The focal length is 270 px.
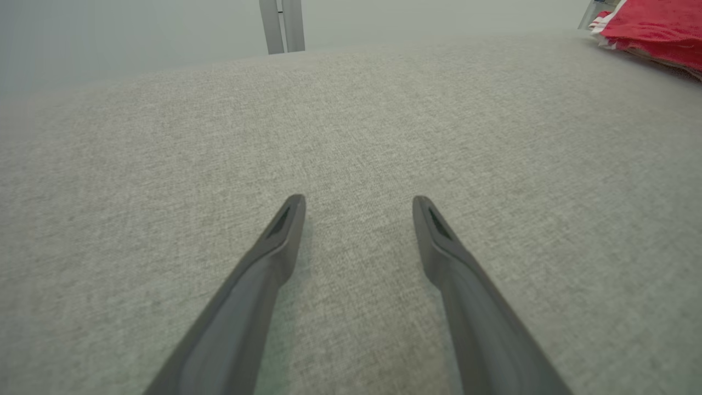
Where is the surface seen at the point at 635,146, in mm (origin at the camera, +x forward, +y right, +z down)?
(157, 177, -26)

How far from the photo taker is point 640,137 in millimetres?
165

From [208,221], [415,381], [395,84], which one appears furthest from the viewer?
[395,84]

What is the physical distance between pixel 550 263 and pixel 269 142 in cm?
14.2

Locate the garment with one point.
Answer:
(652,27)

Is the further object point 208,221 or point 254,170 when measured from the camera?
point 254,170

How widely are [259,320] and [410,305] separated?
4.9 cm

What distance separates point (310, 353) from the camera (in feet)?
0.257

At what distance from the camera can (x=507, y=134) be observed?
0.158m

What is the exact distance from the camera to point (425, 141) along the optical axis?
15.1cm

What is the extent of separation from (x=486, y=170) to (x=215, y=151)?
5.59 inches

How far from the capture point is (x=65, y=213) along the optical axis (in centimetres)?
11.1

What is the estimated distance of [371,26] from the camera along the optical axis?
600 mm

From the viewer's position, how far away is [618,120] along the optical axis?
0.178 metres

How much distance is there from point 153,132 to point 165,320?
0.118m

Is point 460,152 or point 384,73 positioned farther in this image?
point 384,73

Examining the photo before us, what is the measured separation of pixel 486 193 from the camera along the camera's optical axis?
0.124 meters

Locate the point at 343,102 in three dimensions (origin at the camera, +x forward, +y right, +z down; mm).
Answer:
(182, -5, -58)
